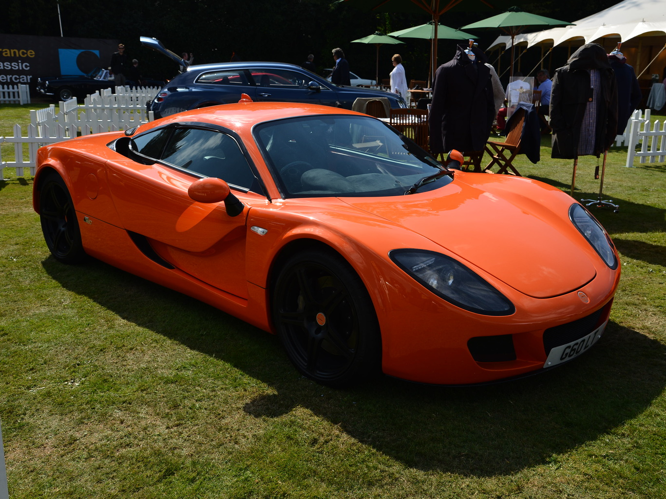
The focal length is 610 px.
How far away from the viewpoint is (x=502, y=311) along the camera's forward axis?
102 inches

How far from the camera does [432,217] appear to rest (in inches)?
121

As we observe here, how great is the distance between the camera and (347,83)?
49.0 feet

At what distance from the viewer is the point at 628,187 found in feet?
26.8

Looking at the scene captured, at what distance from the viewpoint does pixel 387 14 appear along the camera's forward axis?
1222 inches

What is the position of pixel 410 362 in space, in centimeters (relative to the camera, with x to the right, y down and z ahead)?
(34, 50, 270)

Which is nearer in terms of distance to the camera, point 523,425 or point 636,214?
point 523,425

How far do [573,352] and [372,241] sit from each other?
1.07 meters

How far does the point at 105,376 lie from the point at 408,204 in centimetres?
181

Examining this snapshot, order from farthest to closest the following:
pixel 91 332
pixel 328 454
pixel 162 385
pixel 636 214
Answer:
pixel 636 214, pixel 91 332, pixel 162 385, pixel 328 454

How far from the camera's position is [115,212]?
4.20m

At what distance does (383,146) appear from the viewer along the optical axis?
3.95 metres

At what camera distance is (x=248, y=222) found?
328 cm

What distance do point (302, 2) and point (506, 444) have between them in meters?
33.5

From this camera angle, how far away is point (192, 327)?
3.77 m

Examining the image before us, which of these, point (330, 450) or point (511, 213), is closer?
point (330, 450)

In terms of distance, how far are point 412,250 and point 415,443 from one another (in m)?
0.83

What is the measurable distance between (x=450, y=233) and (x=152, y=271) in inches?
81.5

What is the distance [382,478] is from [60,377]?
1819mm

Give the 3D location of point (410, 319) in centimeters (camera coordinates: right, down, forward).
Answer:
(33, 30, 264)

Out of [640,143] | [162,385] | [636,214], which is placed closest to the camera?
[162,385]

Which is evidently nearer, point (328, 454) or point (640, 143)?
point (328, 454)

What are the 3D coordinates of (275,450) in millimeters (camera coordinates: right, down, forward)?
(-237, 832, 2547)
